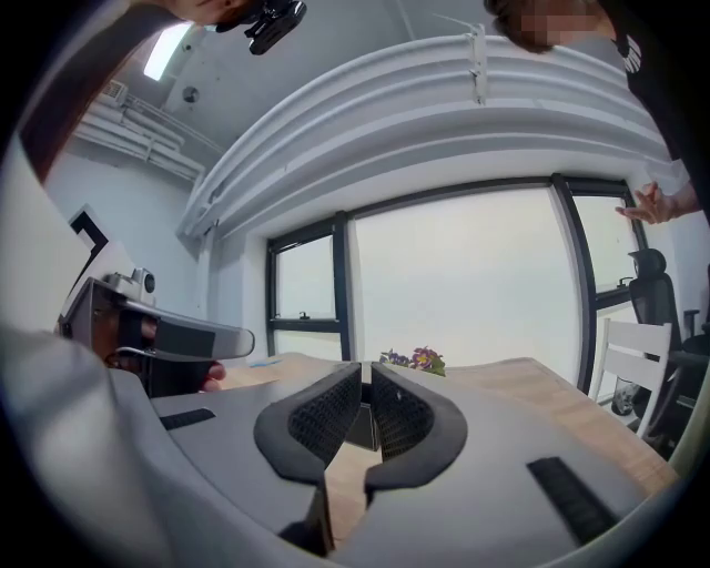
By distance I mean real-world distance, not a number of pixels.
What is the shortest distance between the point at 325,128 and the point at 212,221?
1561 mm

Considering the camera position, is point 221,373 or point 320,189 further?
point 320,189

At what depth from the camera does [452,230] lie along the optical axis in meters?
1.011

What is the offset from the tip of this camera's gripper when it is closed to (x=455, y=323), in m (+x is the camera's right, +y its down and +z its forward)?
(0.584, 0.208, 0.846)

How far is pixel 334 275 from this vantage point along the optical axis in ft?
4.038

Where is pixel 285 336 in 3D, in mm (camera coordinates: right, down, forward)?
(-747, 533, 1489)

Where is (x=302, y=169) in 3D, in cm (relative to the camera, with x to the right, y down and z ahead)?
(-44.7, -83.1, 105.8)

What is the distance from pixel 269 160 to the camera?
88.7 centimetres

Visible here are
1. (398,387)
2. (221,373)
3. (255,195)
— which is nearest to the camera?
(398,387)

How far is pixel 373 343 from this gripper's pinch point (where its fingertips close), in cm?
113.5

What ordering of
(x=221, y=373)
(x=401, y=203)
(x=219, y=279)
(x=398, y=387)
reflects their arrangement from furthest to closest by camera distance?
(x=219, y=279) > (x=401, y=203) > (x=221, y=373) > (x=398, y=387)

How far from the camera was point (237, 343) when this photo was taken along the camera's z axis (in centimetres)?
11.1

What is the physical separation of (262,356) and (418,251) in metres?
1.709

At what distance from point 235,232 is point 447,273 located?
2110 millimetres

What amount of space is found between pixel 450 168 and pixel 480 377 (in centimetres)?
107.0

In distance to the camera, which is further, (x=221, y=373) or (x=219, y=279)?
(x=219, y=279)

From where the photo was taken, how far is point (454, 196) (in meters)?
1.009

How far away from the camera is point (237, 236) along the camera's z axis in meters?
1.530

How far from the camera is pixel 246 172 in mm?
954

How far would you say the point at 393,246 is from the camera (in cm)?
117.4

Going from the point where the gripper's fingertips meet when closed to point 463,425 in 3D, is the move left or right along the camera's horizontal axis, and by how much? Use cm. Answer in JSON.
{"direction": "right", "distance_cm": 4.3}

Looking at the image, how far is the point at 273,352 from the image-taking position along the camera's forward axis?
152.4cm

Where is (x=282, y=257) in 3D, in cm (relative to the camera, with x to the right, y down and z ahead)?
(-83.1, -24.6, 161.5)

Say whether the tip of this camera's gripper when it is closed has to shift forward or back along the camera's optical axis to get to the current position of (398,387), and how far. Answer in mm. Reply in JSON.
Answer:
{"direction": "back", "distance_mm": 31}

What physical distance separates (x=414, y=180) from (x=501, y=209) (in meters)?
0.626

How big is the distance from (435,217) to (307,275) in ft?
3.715

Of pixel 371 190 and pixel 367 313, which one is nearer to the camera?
pixel 371 190
